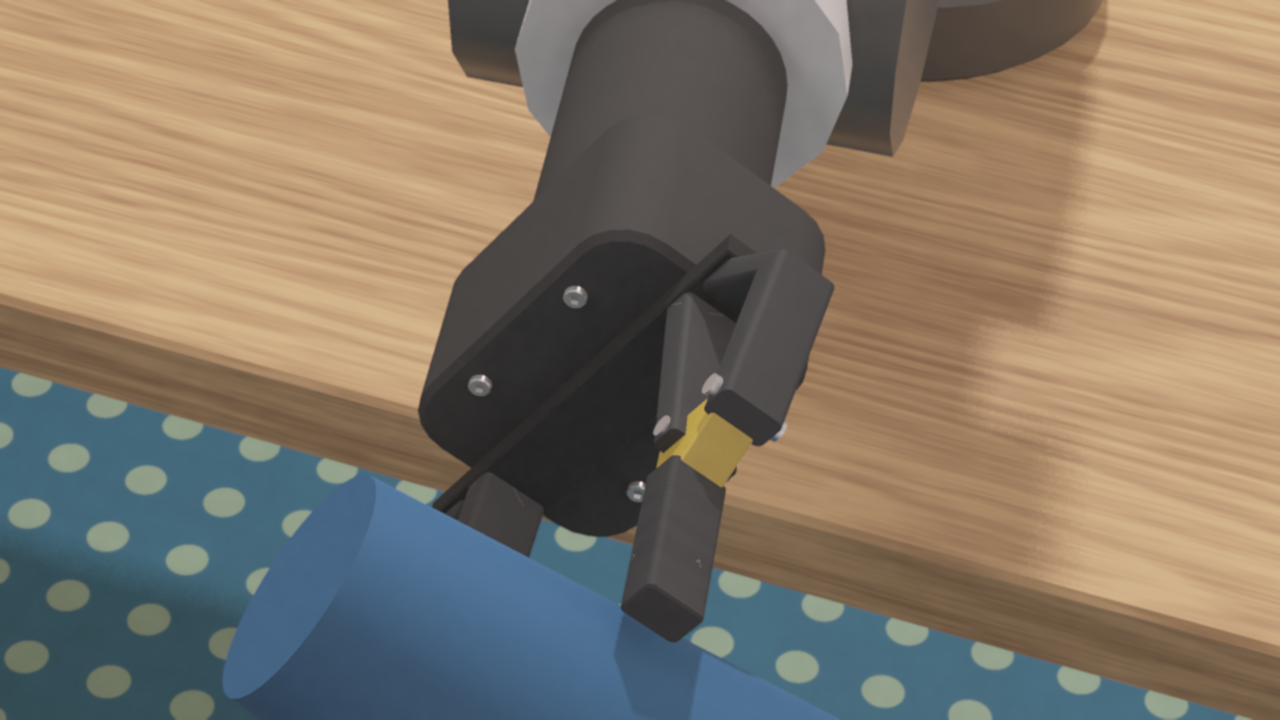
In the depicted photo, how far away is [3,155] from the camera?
0.92 m

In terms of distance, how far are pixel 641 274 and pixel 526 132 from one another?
0.988ft

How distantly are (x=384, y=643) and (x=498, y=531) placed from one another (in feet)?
0.38

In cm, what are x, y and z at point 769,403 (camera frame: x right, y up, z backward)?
(2.5, -0.8, -59.2)

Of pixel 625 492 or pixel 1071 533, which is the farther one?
pixel 1071 533

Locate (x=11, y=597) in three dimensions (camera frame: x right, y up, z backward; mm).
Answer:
(-412, -156, -2051)

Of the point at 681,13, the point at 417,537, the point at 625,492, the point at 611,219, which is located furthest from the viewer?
the point at 681,13

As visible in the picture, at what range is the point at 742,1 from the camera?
29.01 inches

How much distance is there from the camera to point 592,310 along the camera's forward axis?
64.9 cm

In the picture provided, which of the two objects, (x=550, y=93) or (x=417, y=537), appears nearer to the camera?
(x=417, y=537)

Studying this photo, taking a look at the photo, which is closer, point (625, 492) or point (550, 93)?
point (625, 492)

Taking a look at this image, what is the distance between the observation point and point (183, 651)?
202.3cm

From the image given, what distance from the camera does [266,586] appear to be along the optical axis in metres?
0.59

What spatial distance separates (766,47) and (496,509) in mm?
137

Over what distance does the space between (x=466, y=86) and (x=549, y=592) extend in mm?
399

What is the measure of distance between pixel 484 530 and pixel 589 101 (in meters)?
0.11

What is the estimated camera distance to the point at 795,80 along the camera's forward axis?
2.459ft

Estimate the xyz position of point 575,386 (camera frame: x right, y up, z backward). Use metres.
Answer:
(-0.014, -0.006, -0.656)

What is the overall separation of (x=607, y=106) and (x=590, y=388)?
0.08 metres

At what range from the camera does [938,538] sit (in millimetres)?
817

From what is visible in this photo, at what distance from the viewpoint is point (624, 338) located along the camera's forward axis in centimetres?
64.7

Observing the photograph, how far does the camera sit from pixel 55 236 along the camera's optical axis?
0.89 m

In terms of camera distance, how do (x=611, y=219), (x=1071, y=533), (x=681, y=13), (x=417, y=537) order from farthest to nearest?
1. (x=1071, y=533)
2. (x=681, y=13)
3. (x=611, y=219)
4. (x=417, y=537)
